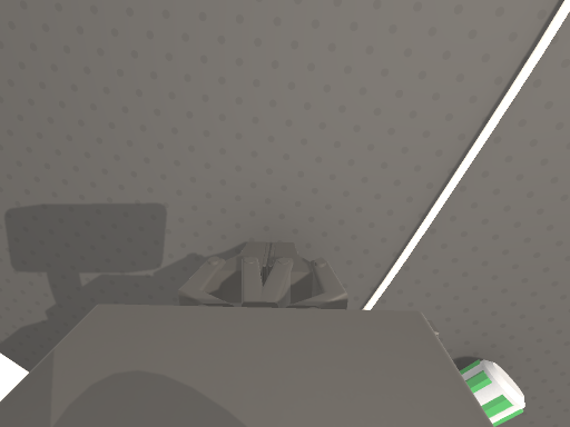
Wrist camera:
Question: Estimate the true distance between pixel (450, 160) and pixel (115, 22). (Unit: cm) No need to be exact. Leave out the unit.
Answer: 15

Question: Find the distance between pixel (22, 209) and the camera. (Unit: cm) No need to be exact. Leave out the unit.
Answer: 14

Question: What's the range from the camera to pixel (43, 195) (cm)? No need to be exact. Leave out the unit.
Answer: 14

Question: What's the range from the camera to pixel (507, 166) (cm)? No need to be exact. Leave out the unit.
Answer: 11

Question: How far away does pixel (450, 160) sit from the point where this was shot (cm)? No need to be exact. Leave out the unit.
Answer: 12

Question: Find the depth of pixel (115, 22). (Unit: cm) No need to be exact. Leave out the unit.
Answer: 11

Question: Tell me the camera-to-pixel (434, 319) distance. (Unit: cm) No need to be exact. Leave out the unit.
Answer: 15

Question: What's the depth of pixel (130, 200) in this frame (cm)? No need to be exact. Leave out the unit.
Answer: 13

